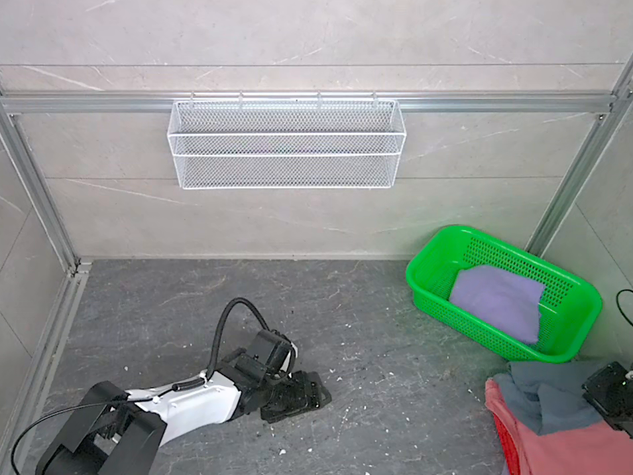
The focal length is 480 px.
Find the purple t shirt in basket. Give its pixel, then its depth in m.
(507, 304), 1.107 m
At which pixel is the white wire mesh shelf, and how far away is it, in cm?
(208, 139), 92.0 cm
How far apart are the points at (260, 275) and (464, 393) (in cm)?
53.6
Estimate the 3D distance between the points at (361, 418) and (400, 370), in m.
0.145
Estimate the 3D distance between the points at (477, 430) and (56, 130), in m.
1.037
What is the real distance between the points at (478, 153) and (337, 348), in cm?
51.6
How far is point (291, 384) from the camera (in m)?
0.831
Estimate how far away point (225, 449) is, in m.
0.917
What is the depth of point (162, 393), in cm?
54.6
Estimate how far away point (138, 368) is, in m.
1.029
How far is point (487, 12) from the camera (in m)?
0.826
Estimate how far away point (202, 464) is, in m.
0.895
